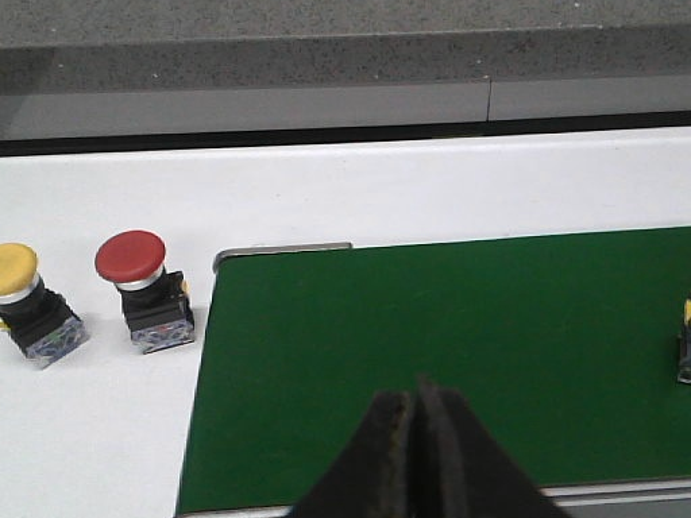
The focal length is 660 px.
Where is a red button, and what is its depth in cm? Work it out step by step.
Location: (130, 256)
Endpoints: (96, 256), (163, 256)
Apparent size = 163 − 96 = 67 px
Physical size ≈ 3.7 cm
Depth = focal length × physical size ÷ apparent size = 660 × 3.7 ÷ 67 = 36.4 cm
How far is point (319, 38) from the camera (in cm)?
47.8
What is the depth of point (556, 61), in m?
0.500
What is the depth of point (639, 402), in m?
0.311
